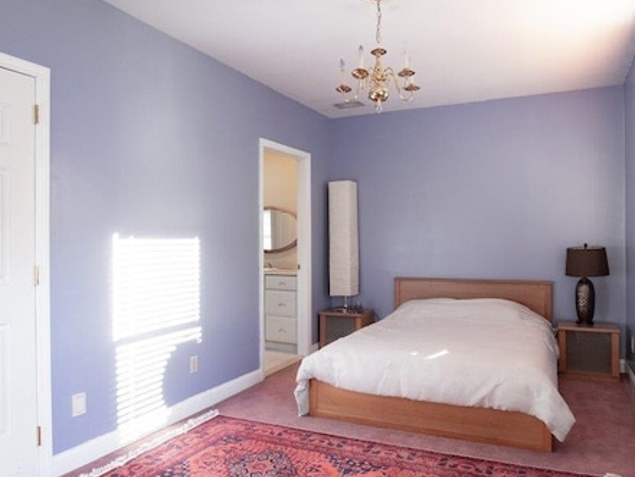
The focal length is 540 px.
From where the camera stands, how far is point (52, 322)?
8.80 ft

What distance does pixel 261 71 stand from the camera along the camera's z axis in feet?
14.0

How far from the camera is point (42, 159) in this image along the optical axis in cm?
262

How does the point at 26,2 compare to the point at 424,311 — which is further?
the point at 424,311

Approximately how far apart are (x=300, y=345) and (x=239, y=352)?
4.07 feet

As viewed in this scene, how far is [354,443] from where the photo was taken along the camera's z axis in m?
3.14

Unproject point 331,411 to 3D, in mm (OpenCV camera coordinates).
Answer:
(92, 1136, 3559)

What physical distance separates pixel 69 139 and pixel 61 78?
1.01 feet

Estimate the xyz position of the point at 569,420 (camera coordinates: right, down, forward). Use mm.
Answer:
(1359, 980, 2964)

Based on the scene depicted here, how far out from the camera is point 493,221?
5.21 metres

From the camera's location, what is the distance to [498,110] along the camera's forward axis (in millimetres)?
5176

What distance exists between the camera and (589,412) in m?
3.69

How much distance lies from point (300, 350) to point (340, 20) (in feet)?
10.7

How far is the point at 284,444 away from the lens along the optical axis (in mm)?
3113

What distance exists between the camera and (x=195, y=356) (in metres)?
3.74

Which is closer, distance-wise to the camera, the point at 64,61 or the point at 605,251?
the point at 64,61

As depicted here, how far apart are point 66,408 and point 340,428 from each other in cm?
160

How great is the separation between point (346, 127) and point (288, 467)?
3.92 meters

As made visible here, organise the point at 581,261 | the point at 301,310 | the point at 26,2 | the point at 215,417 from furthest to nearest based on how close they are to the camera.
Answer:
the point at 301,310 > the point at 581,261 > the point at 215,417 > the point at 26,2

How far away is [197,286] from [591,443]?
263 cm

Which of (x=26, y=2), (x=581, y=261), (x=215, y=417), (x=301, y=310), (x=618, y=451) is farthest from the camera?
(x=301, y=310)

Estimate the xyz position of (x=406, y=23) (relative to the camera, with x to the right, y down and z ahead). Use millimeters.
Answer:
(547, -1321, 3325)
